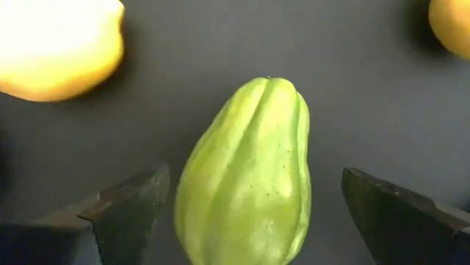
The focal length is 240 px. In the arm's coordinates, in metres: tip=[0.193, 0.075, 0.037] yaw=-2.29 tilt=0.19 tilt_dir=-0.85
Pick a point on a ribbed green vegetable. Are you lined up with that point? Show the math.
Ribbed green vegetable: pixel (250, 177)
Where the gripper would land: (259, 174)
Offset right in the picture ≈ -0.005 m
Offset up in the picture ≈ 0.003 m
Picture right, in the arm's axes = (cos(yaw), sin(yaw)) = (cos(-2.29), sin(-2.29)) = (-0.659, -0.752)
Picture up, in the arm's axes = (-sin(yaw), cos(yaw)) = (0.752, -0.659)
Move = offset right * picture right + offset up * picture up = -0.005 * (-0.659, -0.752) + 0.003 * (0.752, -0.659) = (0.006, 0.002) m
Target = tip + move = (0.193, 0.075) + (0.006, 0.002) = (0.199, 0.077) m
Distance to move = sqrt(0.006^2 + 0.002^2) = 0.006 m
Lined up (within 0.02 m)? 0.006 < 0.02, so yes
